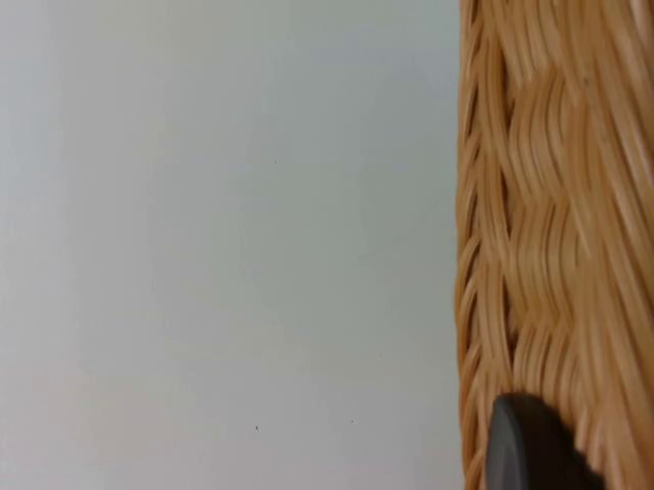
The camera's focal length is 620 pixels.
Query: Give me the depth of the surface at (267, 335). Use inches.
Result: 9.3 in
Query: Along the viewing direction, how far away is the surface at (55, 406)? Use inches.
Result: 8.3 in
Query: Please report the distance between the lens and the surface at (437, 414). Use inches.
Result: 9.7 in
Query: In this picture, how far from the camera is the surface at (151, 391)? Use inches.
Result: 8.7 in
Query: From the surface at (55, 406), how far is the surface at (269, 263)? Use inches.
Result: 3.5 in
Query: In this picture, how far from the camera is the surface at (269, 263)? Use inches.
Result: 9.5 in
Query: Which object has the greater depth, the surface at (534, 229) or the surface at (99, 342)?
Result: the surface at (99, 342)
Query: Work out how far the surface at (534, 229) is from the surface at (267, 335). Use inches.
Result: 5.8 in
